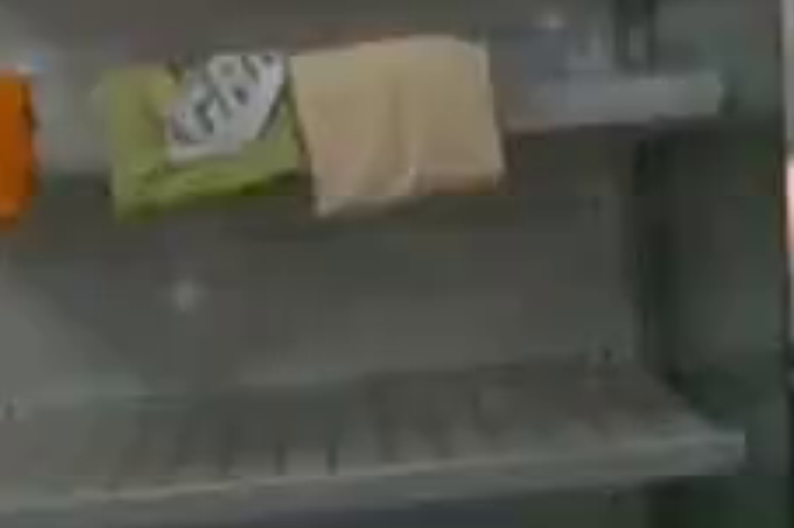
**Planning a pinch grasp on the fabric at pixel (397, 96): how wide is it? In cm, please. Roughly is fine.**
19cm

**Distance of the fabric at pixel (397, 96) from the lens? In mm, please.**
1128mm

